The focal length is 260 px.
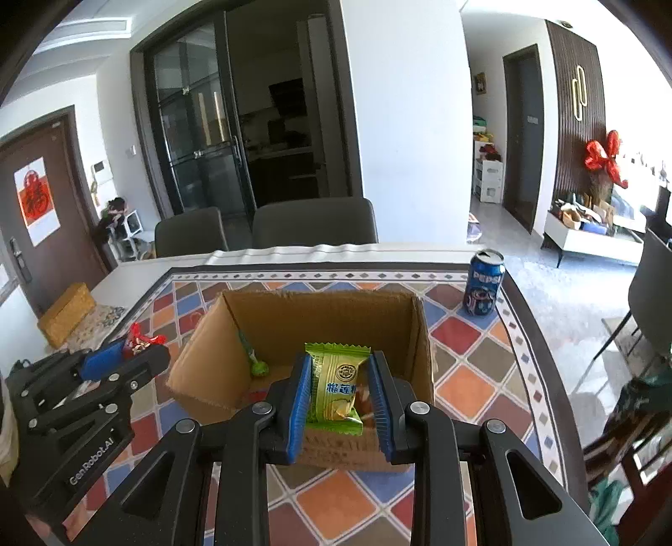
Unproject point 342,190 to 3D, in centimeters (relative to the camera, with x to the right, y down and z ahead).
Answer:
(1.8, -61.1, 152.6)

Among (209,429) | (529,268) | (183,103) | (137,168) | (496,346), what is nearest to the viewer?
(209,429)

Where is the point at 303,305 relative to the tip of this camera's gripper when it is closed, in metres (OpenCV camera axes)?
(-0.041, -0.019, 0.157)

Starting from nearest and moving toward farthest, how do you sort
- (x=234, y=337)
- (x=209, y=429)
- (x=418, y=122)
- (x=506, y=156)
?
(x=209, y=429)
(x=234, y=337)
(x=418, y=122)
(x=506, y=156)

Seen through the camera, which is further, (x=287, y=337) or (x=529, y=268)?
(x=529, y=268)

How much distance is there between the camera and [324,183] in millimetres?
1606

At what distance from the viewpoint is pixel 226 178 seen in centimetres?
152.9

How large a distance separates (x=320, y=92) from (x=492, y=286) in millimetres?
1439

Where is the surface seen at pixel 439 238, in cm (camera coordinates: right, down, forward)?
(58.1, -29.6, 141.7)

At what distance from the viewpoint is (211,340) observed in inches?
10.59

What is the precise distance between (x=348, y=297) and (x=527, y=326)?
35.1 cm

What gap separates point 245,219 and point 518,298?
1.710 meters

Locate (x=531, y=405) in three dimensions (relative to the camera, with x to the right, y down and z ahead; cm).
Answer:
(26.8, 16.3, 26.1)

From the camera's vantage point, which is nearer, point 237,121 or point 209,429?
point 209,429

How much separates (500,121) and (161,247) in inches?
148.20

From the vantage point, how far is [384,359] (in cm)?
10.9

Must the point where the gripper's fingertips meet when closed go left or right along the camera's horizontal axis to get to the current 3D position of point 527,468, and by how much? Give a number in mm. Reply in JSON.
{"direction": "right", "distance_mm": 52}

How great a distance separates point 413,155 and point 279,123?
8.863ft

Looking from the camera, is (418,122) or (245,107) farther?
(245,107)

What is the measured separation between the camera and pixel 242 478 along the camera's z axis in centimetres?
4.7

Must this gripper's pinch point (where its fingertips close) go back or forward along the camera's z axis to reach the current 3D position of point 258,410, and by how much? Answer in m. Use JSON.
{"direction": "back", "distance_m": 0.055}

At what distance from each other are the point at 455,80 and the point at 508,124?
2199mm

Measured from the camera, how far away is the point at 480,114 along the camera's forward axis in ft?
9.355

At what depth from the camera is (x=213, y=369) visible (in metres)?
0.268

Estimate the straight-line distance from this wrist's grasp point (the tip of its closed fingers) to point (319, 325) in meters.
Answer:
0.173

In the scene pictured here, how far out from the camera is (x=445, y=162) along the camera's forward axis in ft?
3.770

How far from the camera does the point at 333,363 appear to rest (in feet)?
0.377
